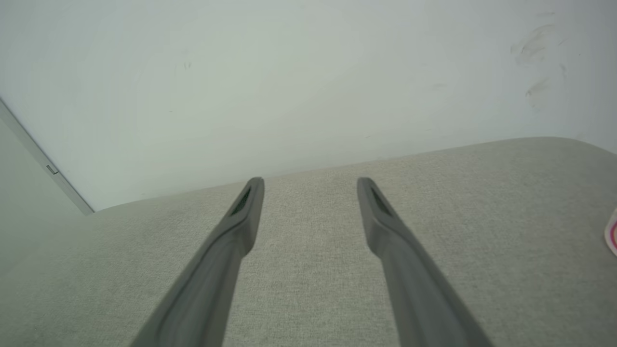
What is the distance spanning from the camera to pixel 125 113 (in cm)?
65.1

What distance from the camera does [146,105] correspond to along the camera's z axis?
630mm

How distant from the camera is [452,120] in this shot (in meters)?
0.546

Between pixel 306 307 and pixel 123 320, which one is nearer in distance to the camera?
pixel 306 307

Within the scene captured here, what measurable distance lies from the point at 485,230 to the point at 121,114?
851 mm

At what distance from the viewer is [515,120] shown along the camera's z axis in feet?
1.725

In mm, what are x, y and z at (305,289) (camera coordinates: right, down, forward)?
(-2, 115, 230)

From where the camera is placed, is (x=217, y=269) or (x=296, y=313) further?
(x=296, y=313)

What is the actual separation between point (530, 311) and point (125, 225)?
599 mm

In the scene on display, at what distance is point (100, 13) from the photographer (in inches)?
20.72

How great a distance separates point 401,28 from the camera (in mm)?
470

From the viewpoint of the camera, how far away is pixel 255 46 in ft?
1.711

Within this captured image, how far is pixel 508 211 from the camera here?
0.819ft

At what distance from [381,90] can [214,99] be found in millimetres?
406

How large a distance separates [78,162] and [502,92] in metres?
1.239

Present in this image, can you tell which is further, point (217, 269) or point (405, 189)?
point (405, 189)

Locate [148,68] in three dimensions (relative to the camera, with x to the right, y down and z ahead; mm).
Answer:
(-394, -258, 578)
